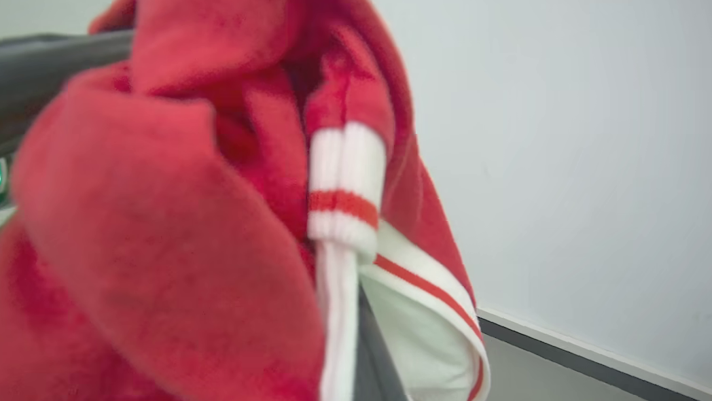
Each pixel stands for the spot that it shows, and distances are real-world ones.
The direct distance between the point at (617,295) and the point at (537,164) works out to 262 millimetres.
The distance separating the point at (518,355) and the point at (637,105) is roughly 486 millimetres.
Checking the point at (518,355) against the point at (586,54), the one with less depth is the point at (586,54).
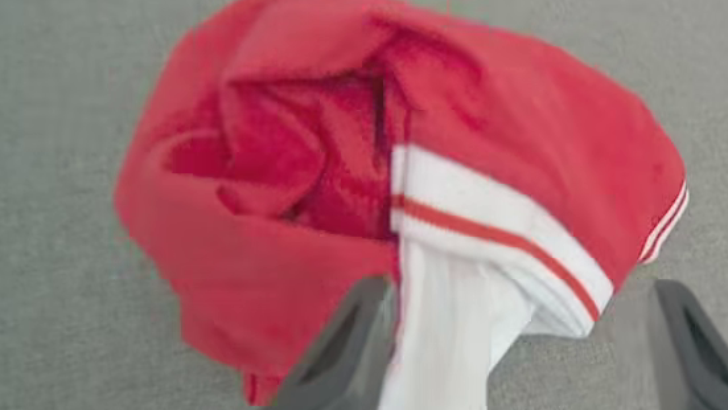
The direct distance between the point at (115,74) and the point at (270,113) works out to 159 millimetres.
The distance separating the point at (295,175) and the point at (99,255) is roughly 135 millimetres.
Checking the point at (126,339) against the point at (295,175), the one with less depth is the point at (295,175).
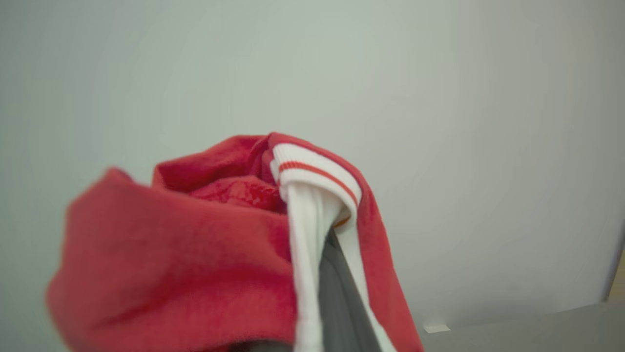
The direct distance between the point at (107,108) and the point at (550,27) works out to 1087 millimetres.
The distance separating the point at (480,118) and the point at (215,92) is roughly 644 millimetres.
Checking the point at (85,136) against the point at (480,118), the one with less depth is the point at (85,136).
